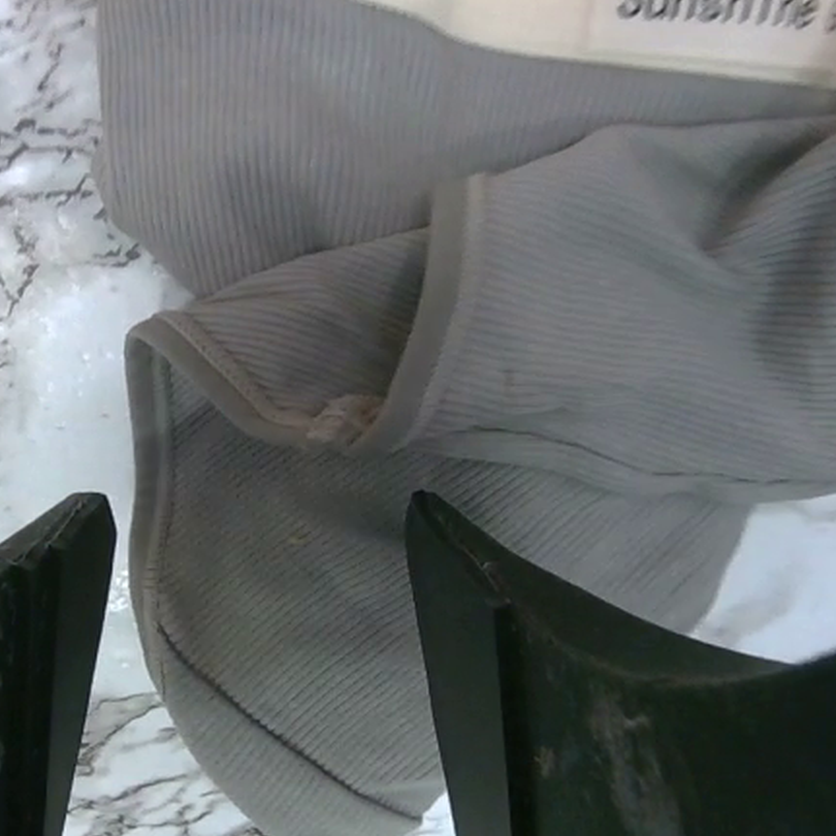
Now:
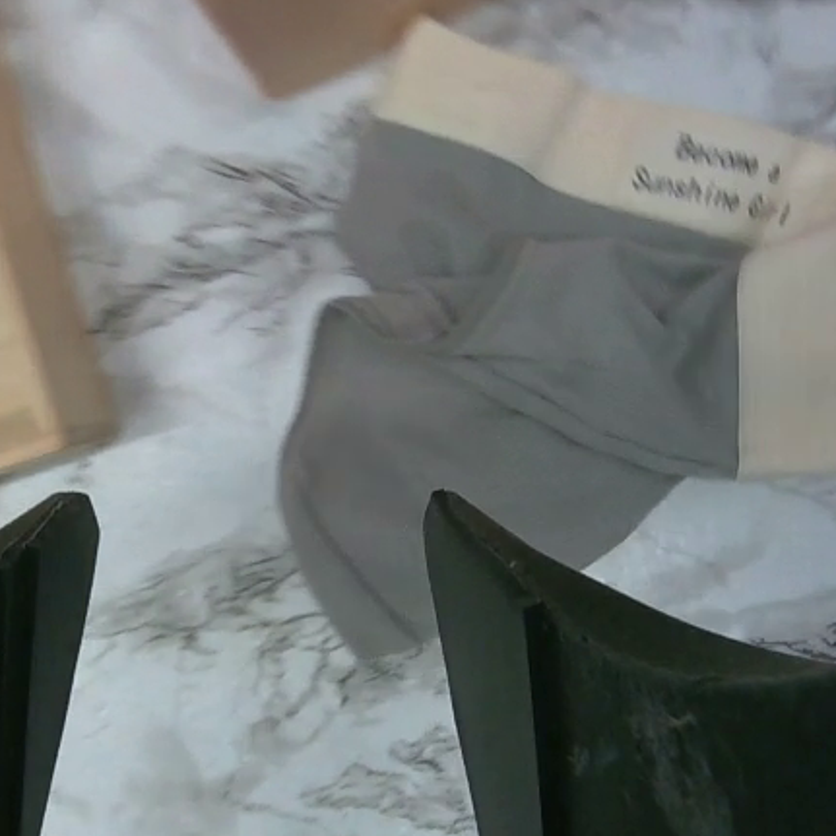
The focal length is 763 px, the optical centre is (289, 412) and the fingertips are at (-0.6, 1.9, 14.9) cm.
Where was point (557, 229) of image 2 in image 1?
[499, 124]
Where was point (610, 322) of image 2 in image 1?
[642, 291]
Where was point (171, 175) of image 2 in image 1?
out of view
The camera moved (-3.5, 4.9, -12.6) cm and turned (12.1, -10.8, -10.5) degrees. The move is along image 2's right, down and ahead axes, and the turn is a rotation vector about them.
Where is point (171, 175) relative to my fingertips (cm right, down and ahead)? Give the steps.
Same point in image 1: out of view, so can't triangulate
Depth by eye ≈ 29.1 cm
Right of the camera = (x - centre x) · depth / focal length = (171 - 289) · 29.1 / 763 = -4.5 cm
Down from the camera = (y - centre y) · depth / focal length = (175 - 412) · 29.1 / 763 = -9.0 cm
Offset = (right, down, depth) - fingertips = (-4.5, -9.0, 29.1) - (-0.6, 1.9, 14.9) = (-3.9, -10.9, 14.2) cm
Is that point where the fingertips would close? no
